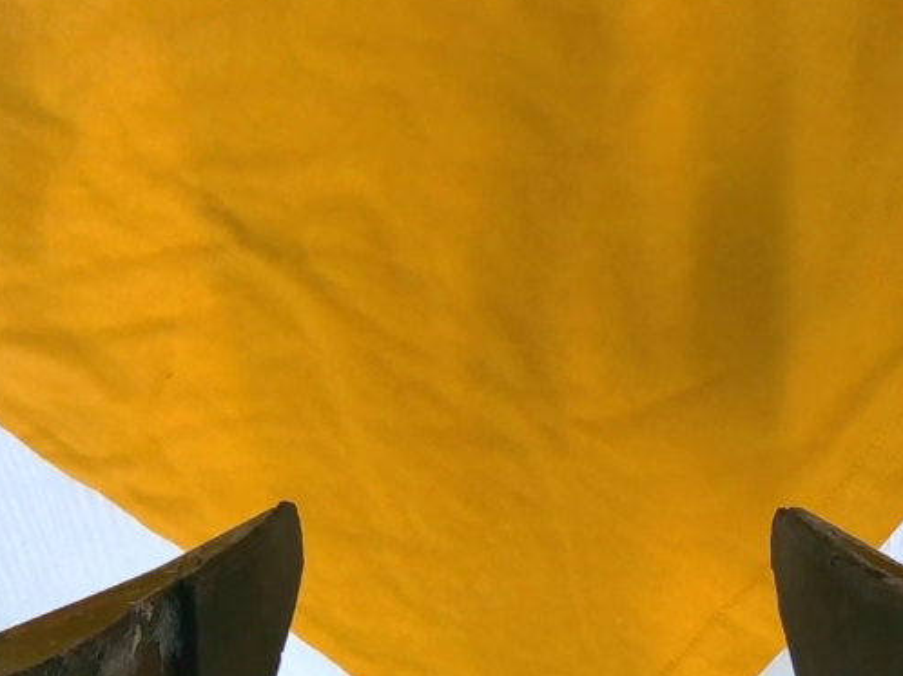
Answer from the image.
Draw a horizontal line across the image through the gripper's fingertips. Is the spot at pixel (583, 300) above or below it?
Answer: above
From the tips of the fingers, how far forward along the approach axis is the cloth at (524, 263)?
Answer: 3.3 inches
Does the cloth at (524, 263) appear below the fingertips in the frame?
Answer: no
